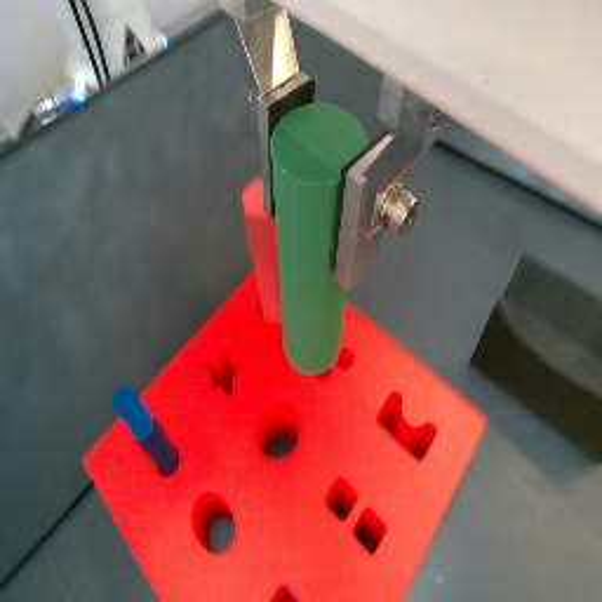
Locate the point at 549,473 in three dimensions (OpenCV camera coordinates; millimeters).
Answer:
(220, 110, 315)

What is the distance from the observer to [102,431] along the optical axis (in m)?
0.338

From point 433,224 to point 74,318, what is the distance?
405mm

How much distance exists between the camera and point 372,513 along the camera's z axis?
0.266 metres

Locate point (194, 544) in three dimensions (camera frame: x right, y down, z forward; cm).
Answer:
(-7.1, 12.9, 26.0)

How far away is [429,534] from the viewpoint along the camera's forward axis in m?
0.253

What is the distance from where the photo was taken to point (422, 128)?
0.320ft

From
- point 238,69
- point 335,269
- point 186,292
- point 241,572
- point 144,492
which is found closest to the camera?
point 335,269

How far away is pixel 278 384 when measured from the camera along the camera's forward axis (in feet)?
1.037

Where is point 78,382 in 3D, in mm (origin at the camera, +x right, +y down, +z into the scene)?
(-193, 53, 328)

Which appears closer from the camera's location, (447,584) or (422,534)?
(422,534)

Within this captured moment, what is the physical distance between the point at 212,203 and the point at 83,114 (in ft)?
0.430

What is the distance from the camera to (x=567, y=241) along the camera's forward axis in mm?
435

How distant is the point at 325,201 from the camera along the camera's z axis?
119 millimetres

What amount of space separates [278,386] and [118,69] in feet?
1.329

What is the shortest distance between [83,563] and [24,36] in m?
0.762

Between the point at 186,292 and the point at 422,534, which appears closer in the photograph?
the point at 422,534

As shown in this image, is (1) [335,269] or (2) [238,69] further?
(2) [238,69]

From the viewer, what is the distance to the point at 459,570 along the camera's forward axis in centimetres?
28.6

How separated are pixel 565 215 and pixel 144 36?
57.7cm

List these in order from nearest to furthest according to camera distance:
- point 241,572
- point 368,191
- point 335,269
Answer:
point 368,191 < point 335,269 < point 241,572

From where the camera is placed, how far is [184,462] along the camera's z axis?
28.9cm

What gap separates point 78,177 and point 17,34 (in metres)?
0.581
